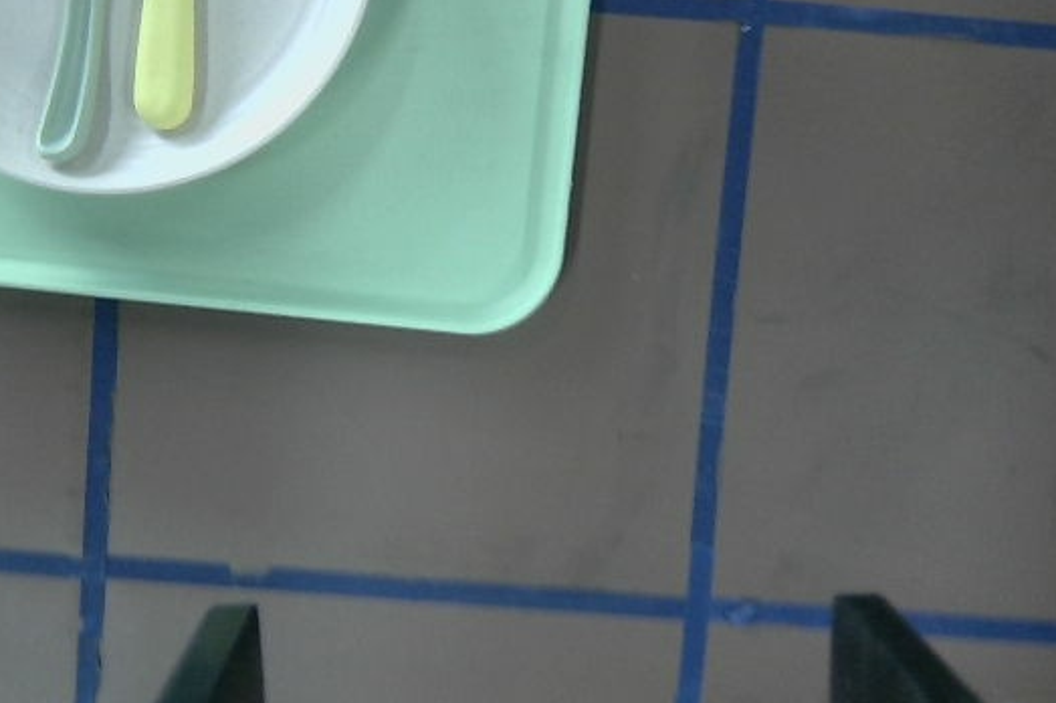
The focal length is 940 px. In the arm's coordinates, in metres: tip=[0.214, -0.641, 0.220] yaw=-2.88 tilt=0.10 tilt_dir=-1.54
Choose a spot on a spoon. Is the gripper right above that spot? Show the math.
Spoon: pixel (168, 25)
Going straight down, the gripper lands at: (494, 429)
Offset right in the picture ≈ -0.118 m
Offset up in the picture ≈ 0.157 m
Picture right, in the arm's axes = (cos(yaw), sin(yaw)) = (cos(-2.88), sin(-2.88)) = (-0.966, -0.259)
Picture up, in the arm's axes = (-sin(yaw), cos(yaw)) = (0.259, -0.966)
Move = offset right × picture right + offset up × picture up = -0.118 × (-0.966, -0.259) + 0.157 × (0.259, -0.966) = (0.155, -0.121) m
Target = tip + move = (0.214, -0.641) + (0.155, -0.121) = (0.369, -0.762) m
Length of the move = √(0.155² + (-0.121)²) = 0.197 m
Lined up (within 0.02 m)? 0.197 ≥ 0.02, so no
